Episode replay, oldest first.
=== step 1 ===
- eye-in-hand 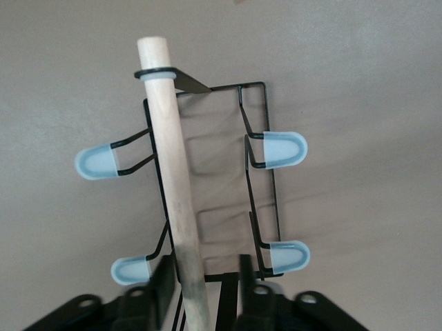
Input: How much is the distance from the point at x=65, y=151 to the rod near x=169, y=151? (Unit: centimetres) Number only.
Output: 25
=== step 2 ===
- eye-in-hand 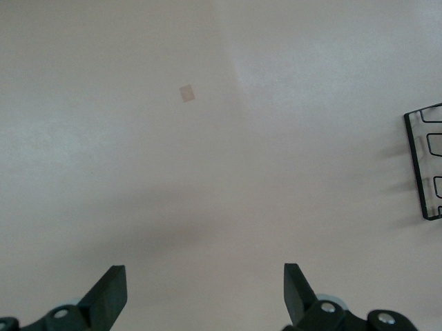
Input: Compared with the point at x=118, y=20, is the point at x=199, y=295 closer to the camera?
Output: No.
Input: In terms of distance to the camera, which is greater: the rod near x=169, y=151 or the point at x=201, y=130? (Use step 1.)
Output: point at x=201, y=130
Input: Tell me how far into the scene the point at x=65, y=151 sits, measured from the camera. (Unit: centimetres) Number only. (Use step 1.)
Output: 32
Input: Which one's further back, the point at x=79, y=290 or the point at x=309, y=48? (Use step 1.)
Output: point at x=79, y=290
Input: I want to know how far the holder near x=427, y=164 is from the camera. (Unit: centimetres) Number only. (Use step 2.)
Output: 54
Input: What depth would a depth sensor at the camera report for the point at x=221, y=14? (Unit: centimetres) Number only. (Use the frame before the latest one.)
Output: 27
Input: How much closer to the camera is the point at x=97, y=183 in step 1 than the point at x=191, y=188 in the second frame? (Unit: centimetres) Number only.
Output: 23
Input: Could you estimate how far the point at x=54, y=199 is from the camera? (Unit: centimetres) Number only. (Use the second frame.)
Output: 56
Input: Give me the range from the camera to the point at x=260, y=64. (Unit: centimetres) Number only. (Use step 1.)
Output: 28
